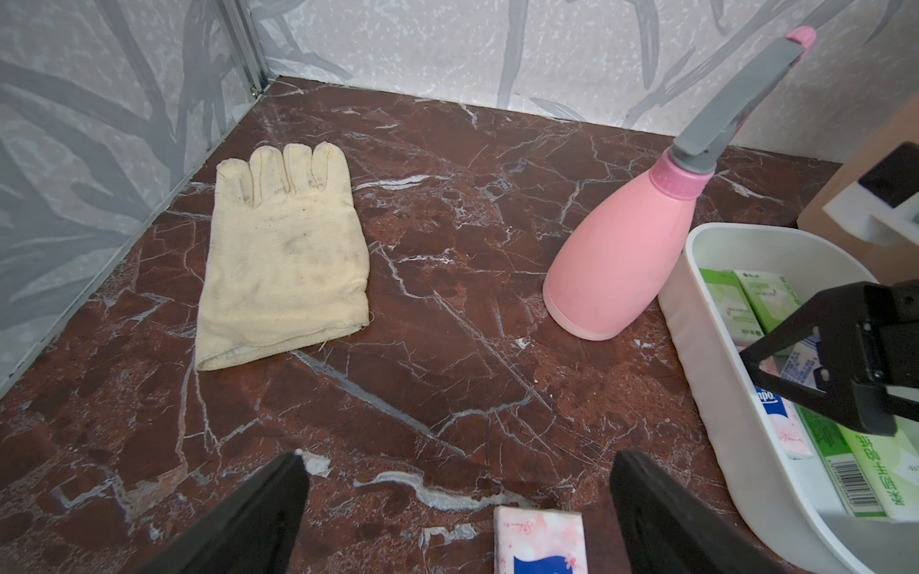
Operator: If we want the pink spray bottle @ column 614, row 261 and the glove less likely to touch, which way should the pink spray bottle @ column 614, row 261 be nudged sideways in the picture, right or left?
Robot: Right.
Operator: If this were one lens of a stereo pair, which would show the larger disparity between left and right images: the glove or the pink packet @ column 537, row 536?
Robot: The pink packet.
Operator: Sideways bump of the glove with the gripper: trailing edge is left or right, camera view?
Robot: Right.
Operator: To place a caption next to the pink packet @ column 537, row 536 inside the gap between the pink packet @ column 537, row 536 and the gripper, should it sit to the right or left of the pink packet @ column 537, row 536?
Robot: Left.
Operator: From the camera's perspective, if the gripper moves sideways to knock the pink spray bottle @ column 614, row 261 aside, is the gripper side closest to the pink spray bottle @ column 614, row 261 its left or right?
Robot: Right.
